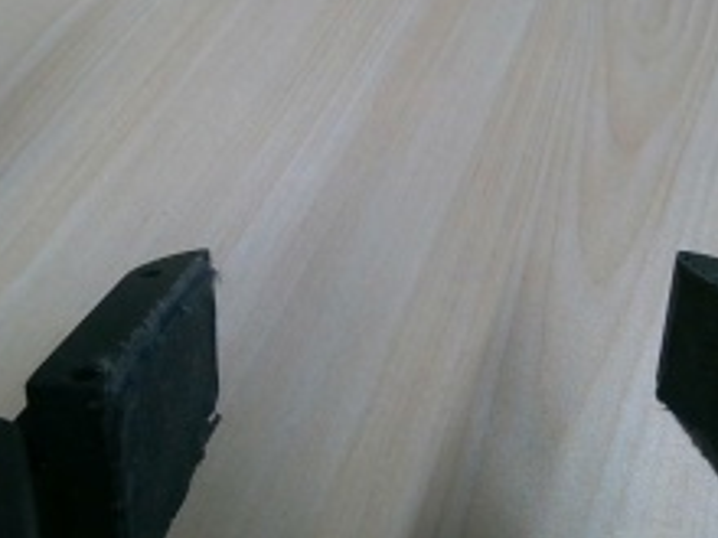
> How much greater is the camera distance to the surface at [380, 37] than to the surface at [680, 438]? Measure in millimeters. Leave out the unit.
61
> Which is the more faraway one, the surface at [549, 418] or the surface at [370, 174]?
surface at [370, 174]
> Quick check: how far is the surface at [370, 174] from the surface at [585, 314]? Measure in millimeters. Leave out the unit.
61
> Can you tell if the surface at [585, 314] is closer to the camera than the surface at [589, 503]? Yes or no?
no
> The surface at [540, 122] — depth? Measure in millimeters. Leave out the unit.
188
